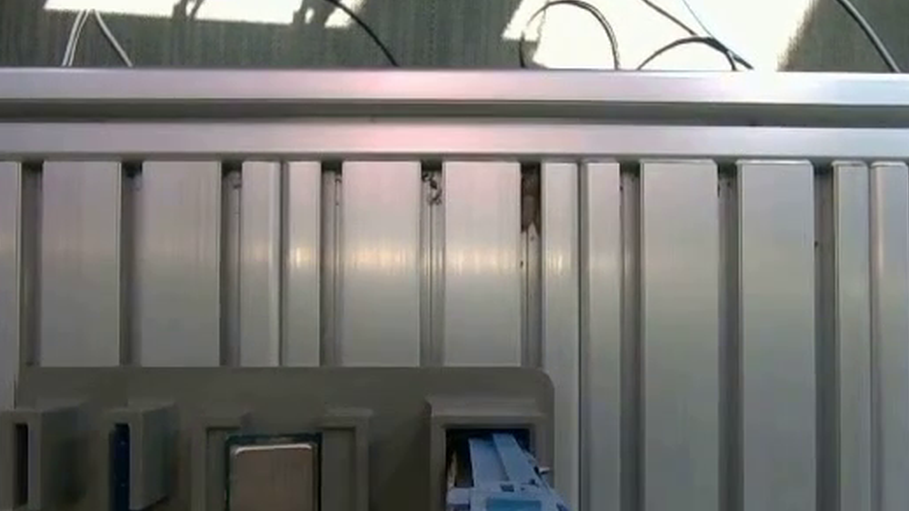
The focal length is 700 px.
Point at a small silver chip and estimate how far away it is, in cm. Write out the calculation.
Pixel: (272, 476)
Opposite edges: (229, 485), (316, 485)
Size in pixels = 316 - 229 = 87 px
Real size: about 3.2 cm
Depth = focal length * real size / size in pixels = 700 * 3.2 / 87 = 25.7 cm
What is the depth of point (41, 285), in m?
0.278
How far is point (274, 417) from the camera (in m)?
0.264
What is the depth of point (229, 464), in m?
0.255
